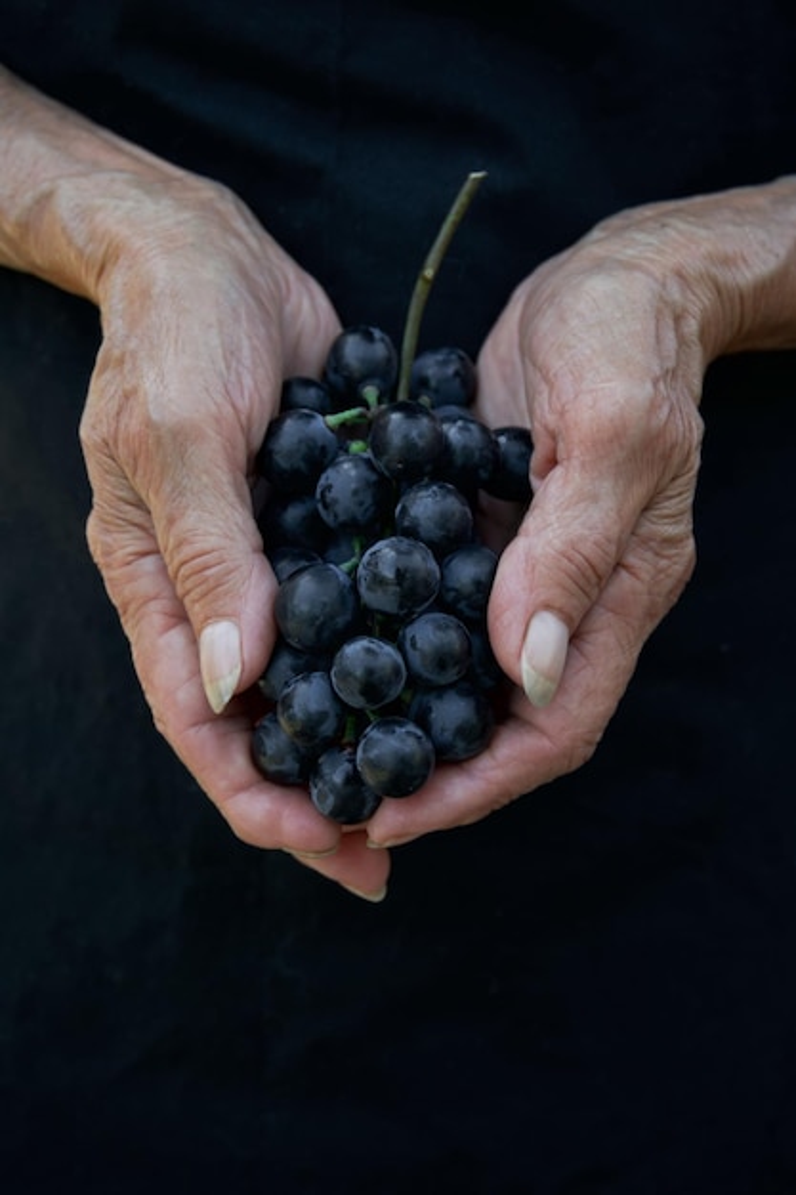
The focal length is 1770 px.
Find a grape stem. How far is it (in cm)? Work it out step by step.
Pixel: (430, 277)
Opposite edges: (396, 396), (474, 170)
Apparent span = √((474 − 396)² + (396 − 170)²) = 239 px
Real span ≈ 6.1 cm
Distance = focal length × real span / apparent span = 1770 × 6.1 / 239 = 45.2 cm
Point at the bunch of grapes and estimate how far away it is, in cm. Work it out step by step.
Pixel: (378, 573)
Opposite edges: (359, 821), (390, 340)
Apparent span = √((390 − 359)² + (821 − 340)²) = 482 px
Real span ≈ 12.0 cm
Distance = focal length × real span / apparent span = 1770 × 12.0 / 482 = 44.1 cm
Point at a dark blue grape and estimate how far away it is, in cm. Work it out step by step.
Pixel: (317, 607)
Opposite edges: (302, 649), (333, 566)
Apparent span = √((333 − 302)² + (649 − 566)²) = 89 px
Real span ≈ 2.2 cm
Distance = focal length × real span / apparent span = 1770 × 2.2 / 89 = 43.8 cm
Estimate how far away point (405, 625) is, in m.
0.435
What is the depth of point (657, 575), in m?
0.470
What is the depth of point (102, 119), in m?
0.536
